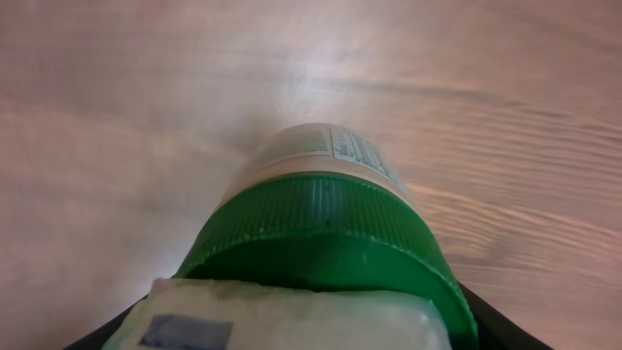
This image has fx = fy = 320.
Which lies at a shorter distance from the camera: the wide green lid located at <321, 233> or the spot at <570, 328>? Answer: The wide green lid located at <321, 233> is closer.
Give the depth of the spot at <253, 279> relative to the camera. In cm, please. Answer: The spot at <253, 279> sits about 6.5 cm away.
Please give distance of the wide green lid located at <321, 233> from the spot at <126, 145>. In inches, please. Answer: ~12.2 in
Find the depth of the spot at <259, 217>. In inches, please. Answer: 2.7 in.
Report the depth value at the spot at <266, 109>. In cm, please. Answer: It's 32.0 cm away.
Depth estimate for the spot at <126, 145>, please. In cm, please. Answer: About 30.7 cm.
